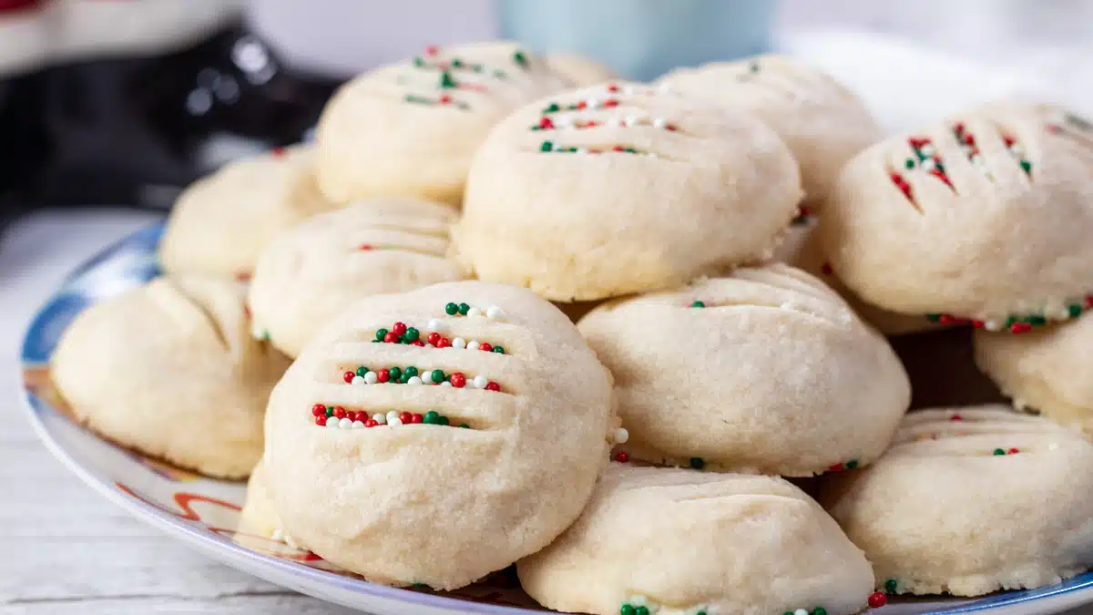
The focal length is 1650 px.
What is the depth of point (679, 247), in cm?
22.9
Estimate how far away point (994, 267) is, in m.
0.234
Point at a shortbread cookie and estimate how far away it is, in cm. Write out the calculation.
Pixel: (439, 433)
Edge pixels: (272, 491), (607, 376)
Apparent size = √((607 − 272)² + (491 − 376)²) = 354 px
Real size ≈ 4.5 cm
Distance = focal length × real size / apparent size = 1650 × 4.5 / 354 = 21.0 cm
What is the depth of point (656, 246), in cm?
22.9
